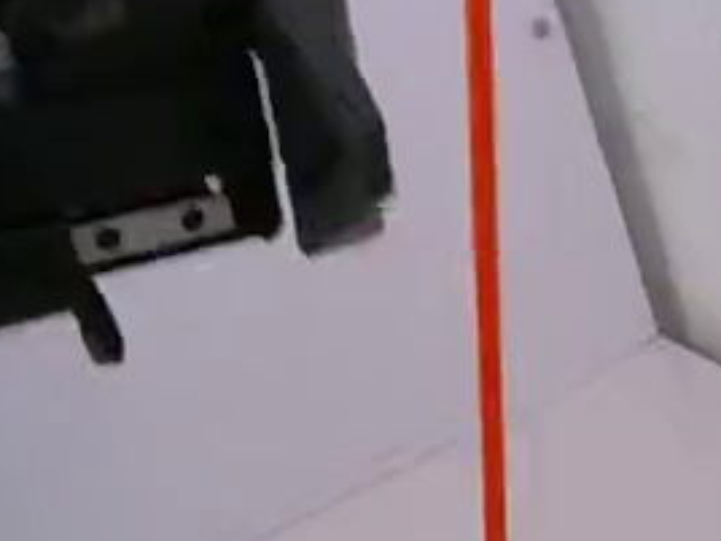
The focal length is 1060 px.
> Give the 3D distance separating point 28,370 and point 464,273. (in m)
Approx. 0.352 m
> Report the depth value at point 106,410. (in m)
Approx. 0.847 m
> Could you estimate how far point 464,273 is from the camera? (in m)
Approx. 0.901 m
